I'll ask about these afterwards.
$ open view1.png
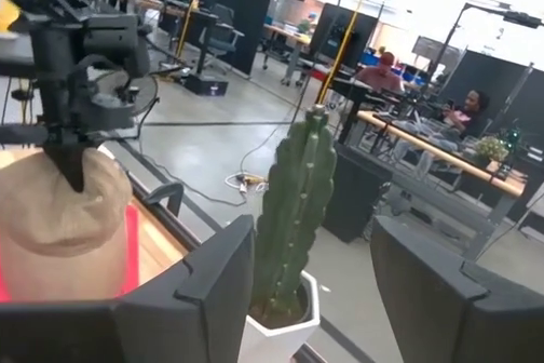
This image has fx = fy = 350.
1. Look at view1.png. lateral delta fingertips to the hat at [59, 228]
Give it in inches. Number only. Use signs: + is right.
-11.1
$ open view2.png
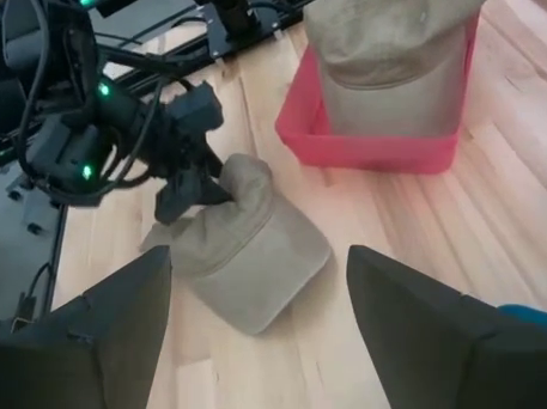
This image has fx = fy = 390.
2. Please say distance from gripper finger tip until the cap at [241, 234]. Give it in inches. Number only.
11.6
